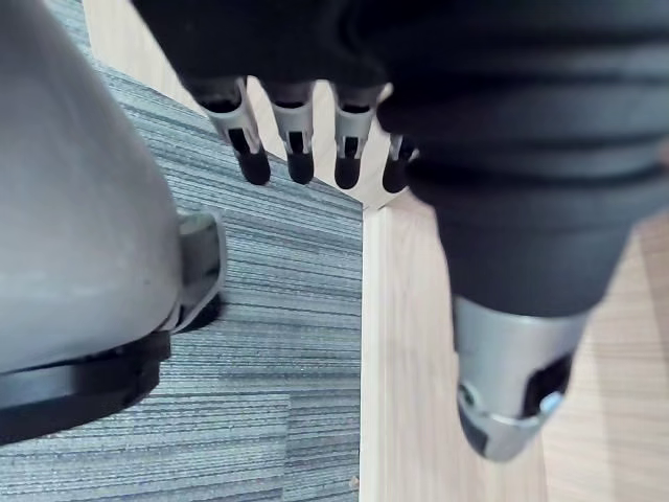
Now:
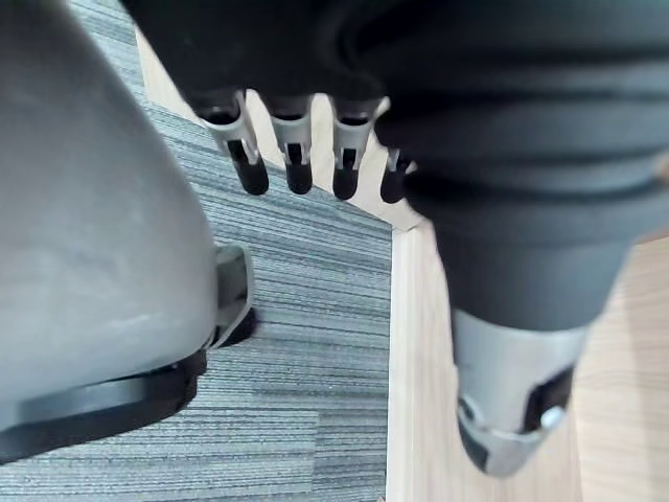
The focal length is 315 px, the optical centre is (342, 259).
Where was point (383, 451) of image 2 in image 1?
[356, 430]
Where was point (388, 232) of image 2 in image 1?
[359, 212]
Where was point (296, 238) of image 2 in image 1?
[262, 217]
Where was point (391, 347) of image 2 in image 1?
[363, 328]
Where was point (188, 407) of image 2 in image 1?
[147, 396]
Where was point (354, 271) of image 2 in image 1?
[325, 251]
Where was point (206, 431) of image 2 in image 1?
[168, 420]
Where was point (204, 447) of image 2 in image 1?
[167, 436]
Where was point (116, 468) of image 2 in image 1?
[67, 463]
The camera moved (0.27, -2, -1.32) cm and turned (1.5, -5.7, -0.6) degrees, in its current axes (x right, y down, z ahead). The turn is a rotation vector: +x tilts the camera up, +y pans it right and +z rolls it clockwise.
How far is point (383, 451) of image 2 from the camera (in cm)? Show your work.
In image 1: (356, 430)
Lens distortion: small
Without the rotation = (356, 430) rotated by (-1.5, 5.7, 0.6) degrees = (386, 443)
Shift in y = 443 - 451 = -8 px, too small to triangulate
Depth: about 47.4 cm
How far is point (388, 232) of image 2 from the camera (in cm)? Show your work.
In image 1: (359, 212)
Lens distortion: small
Without the rotation = (359, 212) rotated by (-1.5, 5.7, 0.6) degrees = (391, 220)
Shift in y = 220 - 232 = -12 px
Pixels from centre = 220 - 259 = -39 px
Depth = (focal length * move down - pixels from centre * move ahead) / shift = (315 * (-2) - (-39) * (-1.32)) / (-12) = (-630 - 51.48) / (-12) = -681.48 / (-12) = 56.8 cm
